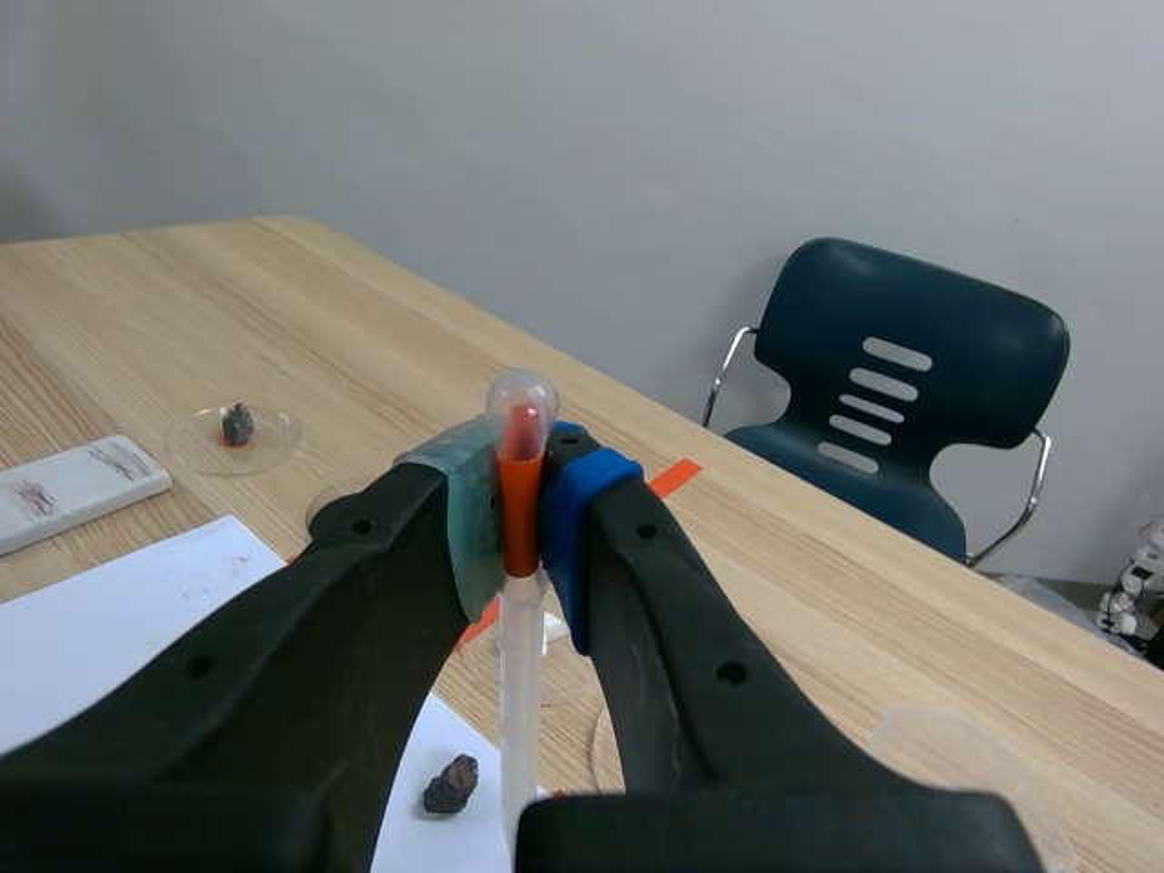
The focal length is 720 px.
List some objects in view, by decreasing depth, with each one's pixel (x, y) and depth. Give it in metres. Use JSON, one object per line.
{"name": "dark blue chair", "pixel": [888, 361], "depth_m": 1.168}
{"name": "orange tape strip", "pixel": [668, 481], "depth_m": 0.599}
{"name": "clear petri dish", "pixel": [224, 439], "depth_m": 0.531}
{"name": "dark rock", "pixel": [237, 424], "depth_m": 0.529}
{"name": "clear petri dish", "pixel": [353, 484], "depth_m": 0.516}
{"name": "white rectangular block", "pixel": [71, 488], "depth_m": 0.442}
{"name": "clear petri dish", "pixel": [930, 746], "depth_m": 0.420}
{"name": "clear petri dish", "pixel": [566, 677], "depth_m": 0.411}
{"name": "clear petri dish", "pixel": [606, 766], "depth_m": 0.368}
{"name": "white paper sheet", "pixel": [64, 646], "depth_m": 0.364}
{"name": "dark rock", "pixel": [451, 790], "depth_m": 0.327}

